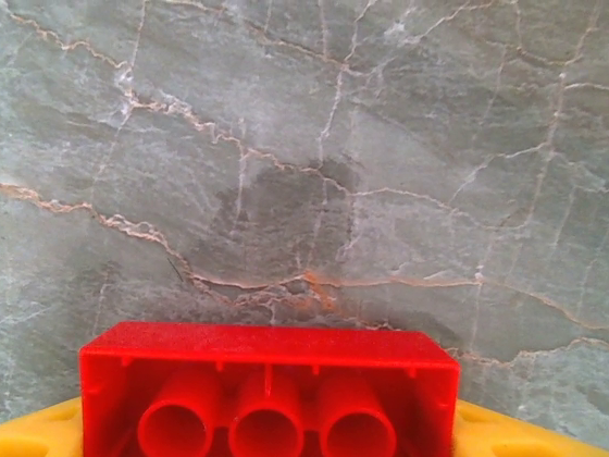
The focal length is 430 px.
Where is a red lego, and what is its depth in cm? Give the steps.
Location: (216, 423)
Opposite edges: (84, 420), (450, 431)
Apparent span = sqrt((450 - 84)^2 + (431 - 420)^2) = 366 px
Actual span: about 6.1 cm
Depth = focal length * actual span / apparent span = 430 * 6.1 / 366 = 7.2 cm
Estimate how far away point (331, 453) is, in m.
0.070
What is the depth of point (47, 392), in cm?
9.8
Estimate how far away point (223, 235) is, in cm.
9.3
